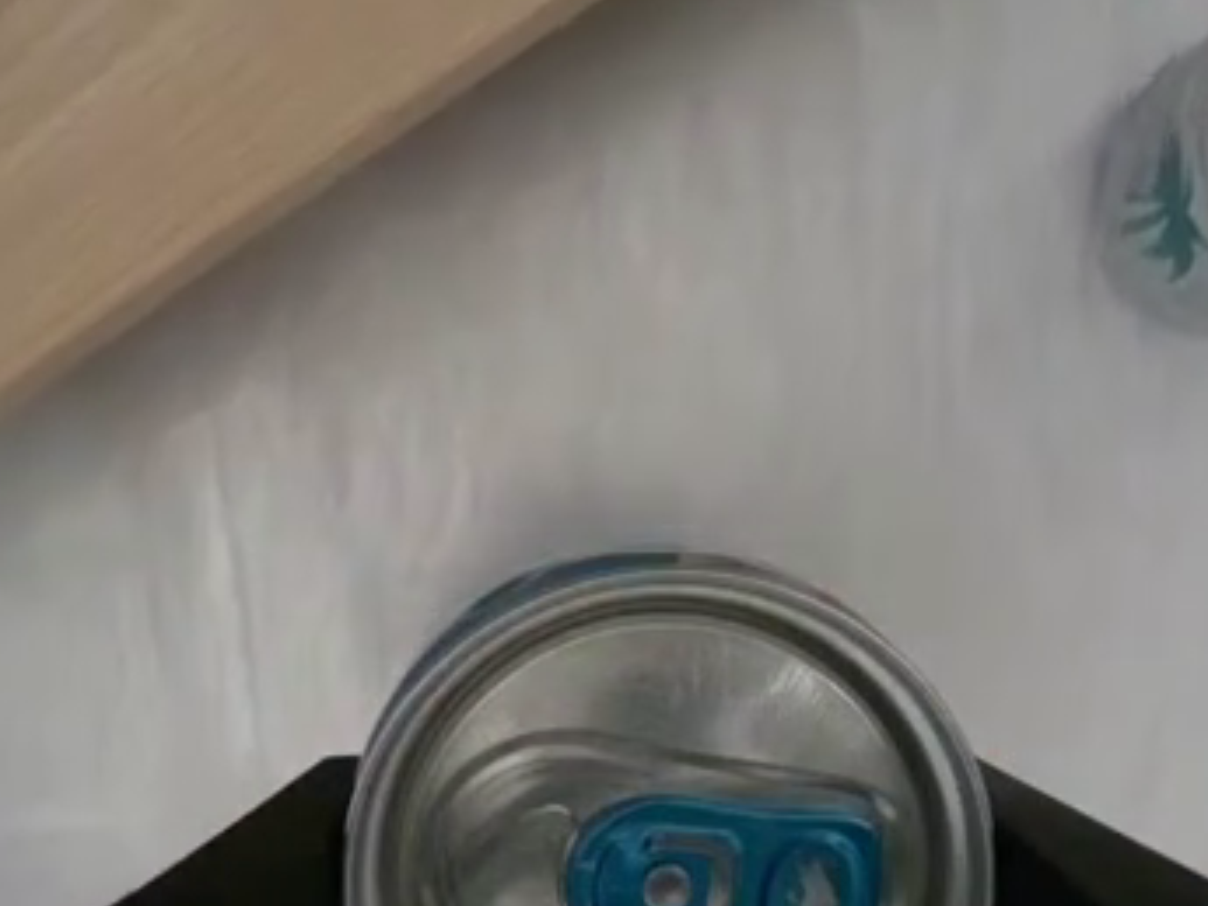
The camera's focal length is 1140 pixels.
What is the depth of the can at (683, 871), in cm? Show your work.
Real size ~ 4.8 cm
Edge pixels: (348, 871), (989, 871)
Size in pixels = 989 - 348 = 641 px
Depth = focal length * real size / size in pixels = 1140 * 4.8 / 641 = 8.5 cm
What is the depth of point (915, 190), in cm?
23.3
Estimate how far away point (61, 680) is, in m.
0.25
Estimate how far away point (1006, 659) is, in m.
0.24
